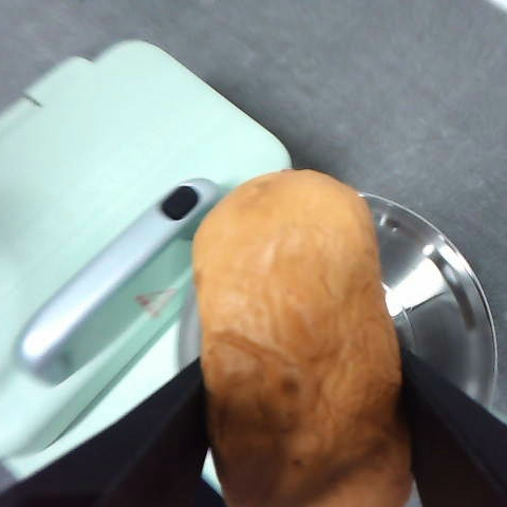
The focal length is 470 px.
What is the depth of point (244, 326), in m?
0.097
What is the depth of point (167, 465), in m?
0.086
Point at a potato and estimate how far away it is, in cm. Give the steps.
Location: (297, 348)
Edges: (200, 353), (395, 332)
Apparent span = √((395 - 200)² + (353 - 332)²) = 196 px
Physical span ≈ 4.3 cm
Distance from the camera = focal length · physical span / apparent span = 470 · 4.3 / 196 = 10.3 cm
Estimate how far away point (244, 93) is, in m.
0.436
